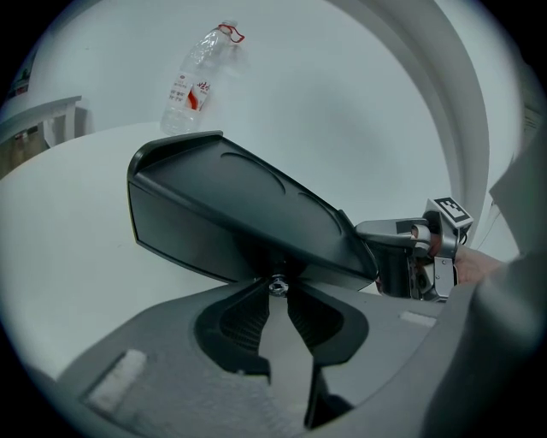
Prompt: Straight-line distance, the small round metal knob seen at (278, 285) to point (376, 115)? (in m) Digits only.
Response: 0.482

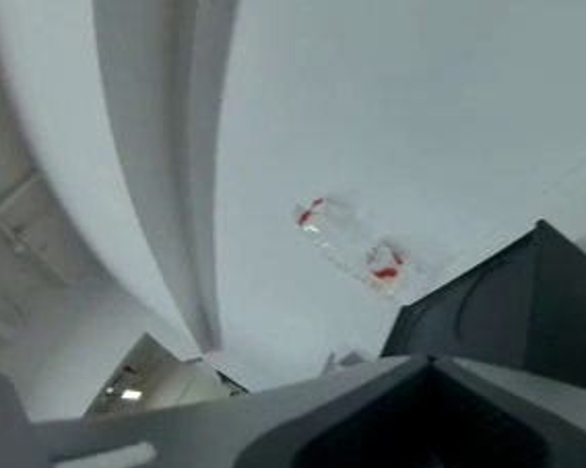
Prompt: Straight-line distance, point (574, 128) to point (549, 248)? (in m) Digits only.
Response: 0.226

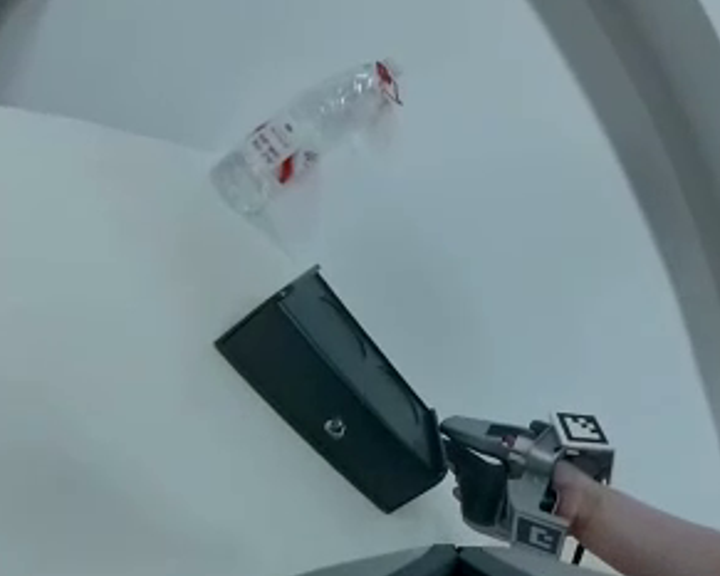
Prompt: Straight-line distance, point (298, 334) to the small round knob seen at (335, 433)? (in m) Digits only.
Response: 0.096

